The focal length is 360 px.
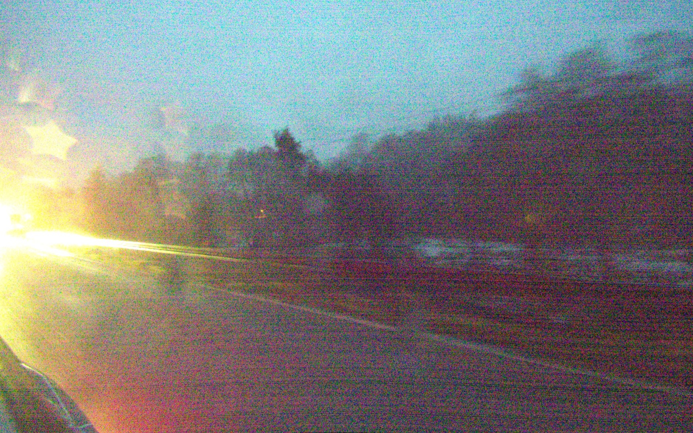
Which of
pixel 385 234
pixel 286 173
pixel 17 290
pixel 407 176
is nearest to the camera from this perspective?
pixel 17 290

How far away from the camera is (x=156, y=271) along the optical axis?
1090 cm

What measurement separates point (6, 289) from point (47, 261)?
8.40 metres

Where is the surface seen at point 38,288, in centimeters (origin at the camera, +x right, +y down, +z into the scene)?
(-719, 170, 856)

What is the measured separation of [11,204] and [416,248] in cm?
9149

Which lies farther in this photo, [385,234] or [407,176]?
[407,176]

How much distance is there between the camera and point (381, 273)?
4393cm

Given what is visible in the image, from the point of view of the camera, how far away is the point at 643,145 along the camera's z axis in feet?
82.5

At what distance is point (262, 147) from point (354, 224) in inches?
1006

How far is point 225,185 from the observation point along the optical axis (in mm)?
75084

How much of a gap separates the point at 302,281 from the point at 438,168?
783 inches

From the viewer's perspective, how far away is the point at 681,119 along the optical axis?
21.2 metres

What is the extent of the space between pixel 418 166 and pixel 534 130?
23.6m

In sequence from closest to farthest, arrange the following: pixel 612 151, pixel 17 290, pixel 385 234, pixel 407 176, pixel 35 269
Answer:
pixel 17 290 < pixel 35 269 < pixel 612 151 < pixel 385 234 < pixel 407 176

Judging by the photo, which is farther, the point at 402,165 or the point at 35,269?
the point at 402,165

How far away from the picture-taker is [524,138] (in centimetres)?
1927

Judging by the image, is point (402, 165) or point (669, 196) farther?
point (402, 165)

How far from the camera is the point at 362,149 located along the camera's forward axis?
4252 centimetres

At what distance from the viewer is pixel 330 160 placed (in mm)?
46555

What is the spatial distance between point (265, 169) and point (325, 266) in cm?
2578

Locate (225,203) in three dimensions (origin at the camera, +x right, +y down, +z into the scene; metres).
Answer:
(-25.34, -2.49, 78.98)

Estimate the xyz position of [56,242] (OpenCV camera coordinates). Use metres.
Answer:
(-20.68, 1.93, 26.15)

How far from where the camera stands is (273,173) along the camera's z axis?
74.2 m
